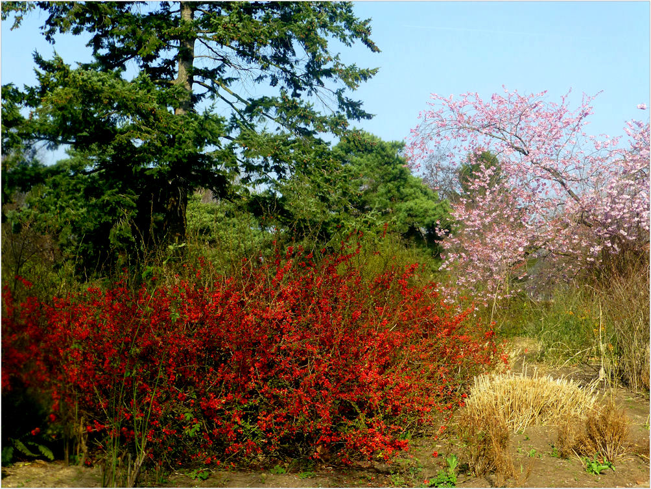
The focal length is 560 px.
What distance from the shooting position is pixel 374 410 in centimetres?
446

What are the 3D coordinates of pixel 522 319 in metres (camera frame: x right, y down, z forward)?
(3.42, 1.30, 9.68)

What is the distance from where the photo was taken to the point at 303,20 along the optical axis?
36.4ft

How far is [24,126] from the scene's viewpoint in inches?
249

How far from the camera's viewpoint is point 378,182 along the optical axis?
769 inches

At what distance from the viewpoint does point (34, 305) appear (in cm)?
427

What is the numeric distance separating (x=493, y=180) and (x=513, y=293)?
7.36 feet

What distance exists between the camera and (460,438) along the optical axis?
4574 mm

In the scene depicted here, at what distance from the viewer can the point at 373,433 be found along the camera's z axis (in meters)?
4.15

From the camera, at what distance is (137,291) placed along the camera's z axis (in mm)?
5754

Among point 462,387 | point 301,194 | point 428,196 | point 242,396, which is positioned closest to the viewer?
point 242,396

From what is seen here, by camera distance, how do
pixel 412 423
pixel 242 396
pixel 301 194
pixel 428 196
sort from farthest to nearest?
pixel 428 196 → pixel 301 194 → pixel 412 423 → pixel 242 396

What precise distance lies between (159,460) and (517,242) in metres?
8.05

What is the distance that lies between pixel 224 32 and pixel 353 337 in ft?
24.4

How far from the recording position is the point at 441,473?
4094 mm

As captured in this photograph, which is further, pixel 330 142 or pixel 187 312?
pixel 330 142

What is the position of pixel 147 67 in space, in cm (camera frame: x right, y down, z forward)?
(-381, -380, 1198)

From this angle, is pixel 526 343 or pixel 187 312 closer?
pixel 187 312

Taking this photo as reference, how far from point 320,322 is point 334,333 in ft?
0.51

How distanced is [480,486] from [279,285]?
7.03ft

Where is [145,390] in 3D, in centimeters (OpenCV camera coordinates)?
(-130, 105, 404)

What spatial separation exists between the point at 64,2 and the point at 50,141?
10.3 ft

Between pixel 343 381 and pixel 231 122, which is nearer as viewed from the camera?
pixel 343 381
